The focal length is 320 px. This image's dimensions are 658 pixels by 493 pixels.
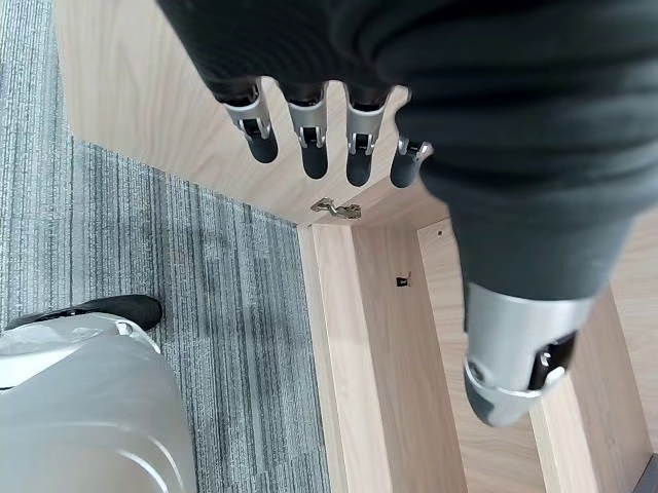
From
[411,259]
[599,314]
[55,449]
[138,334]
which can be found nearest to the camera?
[55,449]

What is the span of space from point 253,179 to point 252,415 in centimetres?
42.1

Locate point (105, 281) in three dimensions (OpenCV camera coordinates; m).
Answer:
(-0.355, 0.027, 0.497)

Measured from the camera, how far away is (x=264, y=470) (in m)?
0.580

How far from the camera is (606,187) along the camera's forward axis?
0.161 feet

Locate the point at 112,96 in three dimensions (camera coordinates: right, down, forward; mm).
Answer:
(-273, -206, 394)

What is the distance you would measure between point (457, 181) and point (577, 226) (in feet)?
0.067

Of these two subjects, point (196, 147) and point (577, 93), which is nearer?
point (577, 93)

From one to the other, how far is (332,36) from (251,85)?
55mm

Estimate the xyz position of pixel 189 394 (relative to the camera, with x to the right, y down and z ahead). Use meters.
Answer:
(-0.244, 0.218, 0.537)

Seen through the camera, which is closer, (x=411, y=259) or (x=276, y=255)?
(x=276, y=255)

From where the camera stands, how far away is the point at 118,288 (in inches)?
19.91

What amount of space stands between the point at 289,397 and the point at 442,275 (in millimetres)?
449

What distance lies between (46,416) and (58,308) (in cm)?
42.3

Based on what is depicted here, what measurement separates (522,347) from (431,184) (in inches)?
1.62

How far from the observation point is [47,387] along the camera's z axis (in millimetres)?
160

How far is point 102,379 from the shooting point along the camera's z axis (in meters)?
0.179

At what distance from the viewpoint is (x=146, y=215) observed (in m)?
0.548

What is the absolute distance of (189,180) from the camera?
55.8 centimetres

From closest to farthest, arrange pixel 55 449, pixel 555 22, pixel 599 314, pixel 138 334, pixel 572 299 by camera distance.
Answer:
pixel 555 22, pixel 572 299, pixel 55 449, pixel 138 334, pixel 599 314

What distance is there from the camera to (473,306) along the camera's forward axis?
0.075m

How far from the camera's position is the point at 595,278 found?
0.059m
